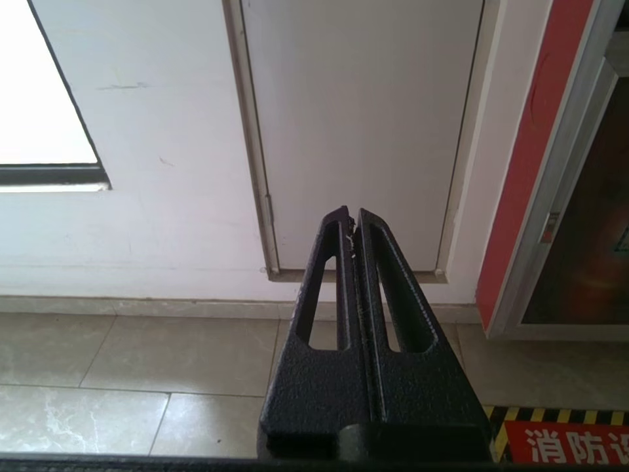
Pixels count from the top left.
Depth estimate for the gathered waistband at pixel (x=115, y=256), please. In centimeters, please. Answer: Not in view
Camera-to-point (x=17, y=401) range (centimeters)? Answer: 131.4
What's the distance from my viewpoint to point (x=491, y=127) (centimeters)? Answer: 99.7
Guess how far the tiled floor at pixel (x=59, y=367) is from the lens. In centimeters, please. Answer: 139.0
